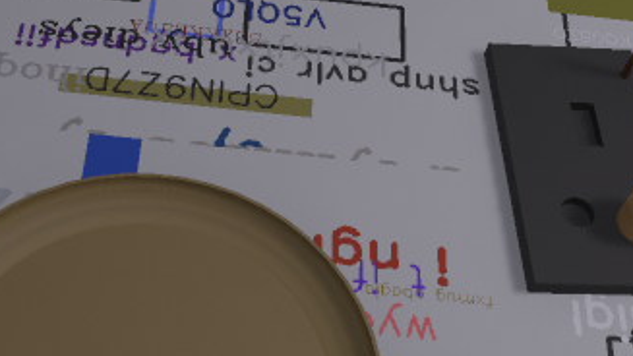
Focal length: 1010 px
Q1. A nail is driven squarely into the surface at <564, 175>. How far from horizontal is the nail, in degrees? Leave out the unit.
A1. 90

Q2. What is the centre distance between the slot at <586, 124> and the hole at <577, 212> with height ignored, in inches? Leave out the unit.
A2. 2

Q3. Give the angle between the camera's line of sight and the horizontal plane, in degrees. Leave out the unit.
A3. 54

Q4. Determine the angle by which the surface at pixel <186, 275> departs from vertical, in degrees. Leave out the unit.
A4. 90

